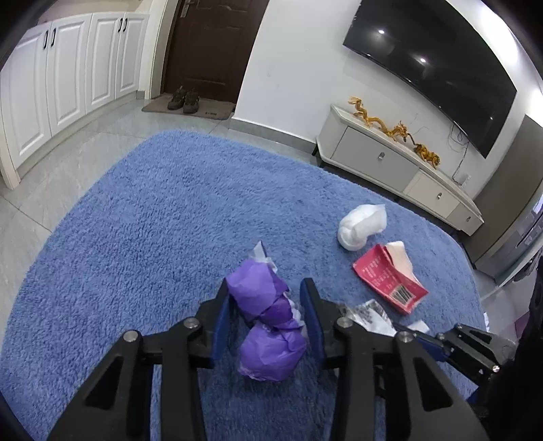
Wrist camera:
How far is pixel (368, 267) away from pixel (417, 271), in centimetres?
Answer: 9.9
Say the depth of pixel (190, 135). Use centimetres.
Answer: 24.5
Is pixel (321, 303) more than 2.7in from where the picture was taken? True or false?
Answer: True
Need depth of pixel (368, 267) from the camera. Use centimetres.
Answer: 16.3
